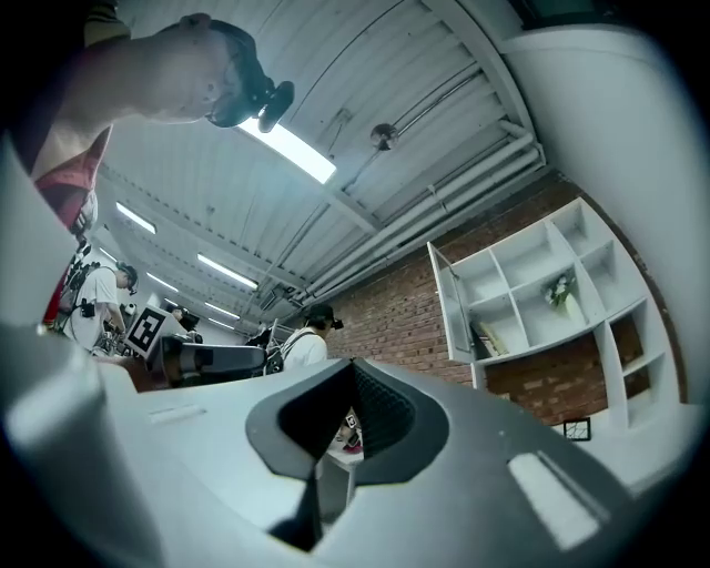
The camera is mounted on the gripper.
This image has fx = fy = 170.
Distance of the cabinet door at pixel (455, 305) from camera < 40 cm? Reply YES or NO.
NO.
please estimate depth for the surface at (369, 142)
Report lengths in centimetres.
About 128.5 cm.
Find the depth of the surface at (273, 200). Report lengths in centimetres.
About 182.4 cm.
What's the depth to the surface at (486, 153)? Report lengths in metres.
About 1.160 m.
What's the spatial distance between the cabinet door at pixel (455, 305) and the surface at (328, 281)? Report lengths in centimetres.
About 196.0 cm.
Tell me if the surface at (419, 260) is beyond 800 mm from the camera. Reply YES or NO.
YES.
